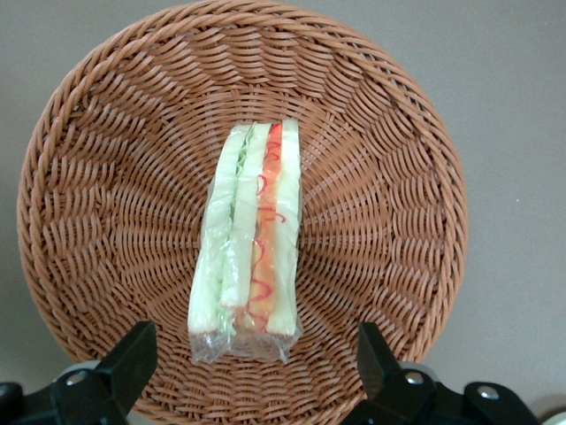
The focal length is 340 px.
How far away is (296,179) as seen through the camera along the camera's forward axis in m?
0.200

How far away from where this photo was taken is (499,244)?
27.6 cm

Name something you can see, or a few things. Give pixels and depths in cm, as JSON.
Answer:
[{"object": "sandwich", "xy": [250, 241], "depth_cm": 16.5}, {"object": "round reddish-brown wicker basket", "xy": [106, 177], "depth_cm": 25.7}]

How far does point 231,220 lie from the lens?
173 mm

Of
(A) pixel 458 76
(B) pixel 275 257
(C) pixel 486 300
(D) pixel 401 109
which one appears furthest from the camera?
(C) pixel 486 300

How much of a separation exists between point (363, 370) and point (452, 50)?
23.5 centimetres

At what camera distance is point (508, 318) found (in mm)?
288

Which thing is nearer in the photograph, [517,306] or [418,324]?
[418,324]

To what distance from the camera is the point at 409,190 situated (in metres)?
0.239

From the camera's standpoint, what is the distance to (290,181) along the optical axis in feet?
0.642

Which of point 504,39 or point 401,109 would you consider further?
point 504,39

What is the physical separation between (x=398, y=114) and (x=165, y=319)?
0.759 feet

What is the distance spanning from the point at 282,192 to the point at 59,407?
130 millimetres

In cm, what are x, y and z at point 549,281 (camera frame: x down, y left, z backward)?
(5.3, -21.8, -28.1)

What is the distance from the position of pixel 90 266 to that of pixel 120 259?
0.022m

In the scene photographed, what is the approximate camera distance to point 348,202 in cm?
25.9

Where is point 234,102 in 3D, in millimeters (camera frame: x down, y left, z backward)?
(-83, 37, -249)

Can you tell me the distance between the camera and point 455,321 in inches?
11.38
